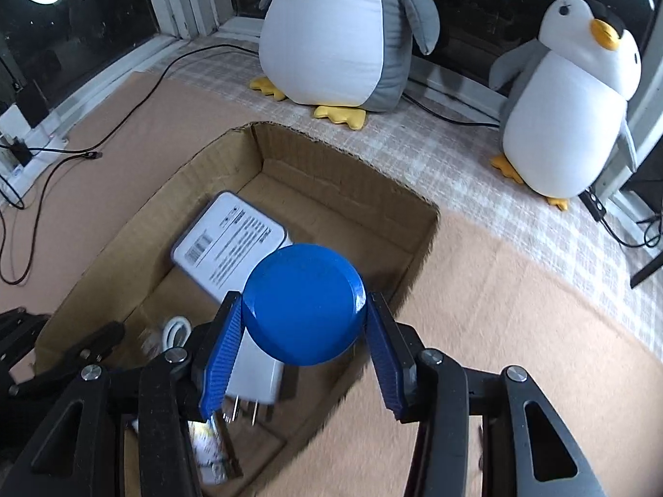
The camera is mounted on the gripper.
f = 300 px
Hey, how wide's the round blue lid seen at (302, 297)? 4.7 cm
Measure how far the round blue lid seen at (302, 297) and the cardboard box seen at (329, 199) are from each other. 14.0 cm
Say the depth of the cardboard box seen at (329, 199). 24.0 cm
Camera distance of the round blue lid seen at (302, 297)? 11.0 cm
